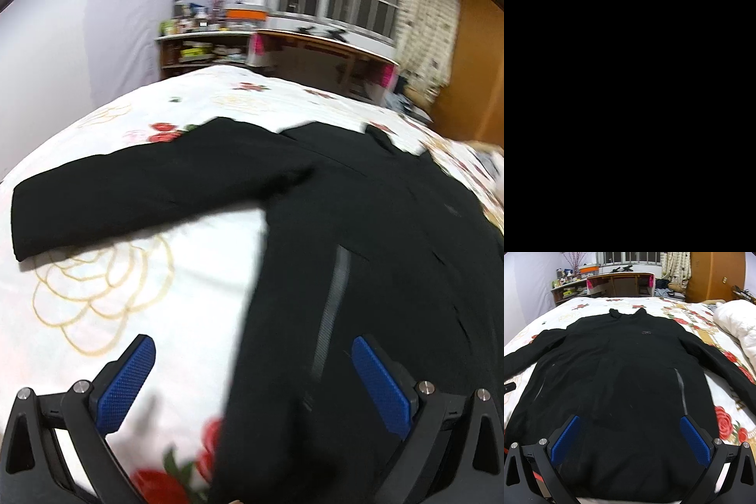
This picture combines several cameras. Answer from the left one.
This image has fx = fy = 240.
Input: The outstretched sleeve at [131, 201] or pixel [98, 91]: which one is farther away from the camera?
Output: Pixel [98, 91]
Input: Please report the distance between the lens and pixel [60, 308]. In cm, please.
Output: 17.5 cm
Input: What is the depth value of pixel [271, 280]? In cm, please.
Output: 19.2 cm
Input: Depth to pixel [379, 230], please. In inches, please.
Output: 9.9 in
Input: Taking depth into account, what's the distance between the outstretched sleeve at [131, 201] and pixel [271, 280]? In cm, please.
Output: 17.9 cm
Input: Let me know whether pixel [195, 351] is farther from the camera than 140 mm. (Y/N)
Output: Y
